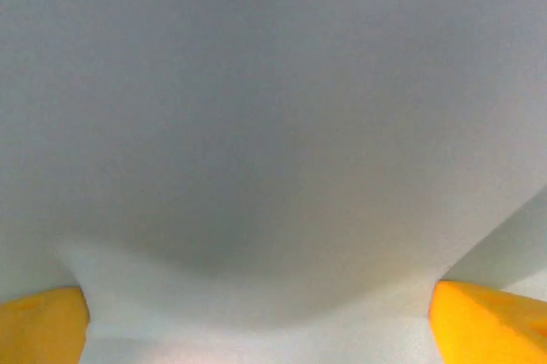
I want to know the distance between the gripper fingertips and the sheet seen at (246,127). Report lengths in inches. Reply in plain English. The straight-line distance between the gripper tips and the sheet seen at (246,127) is 1.9 inches.
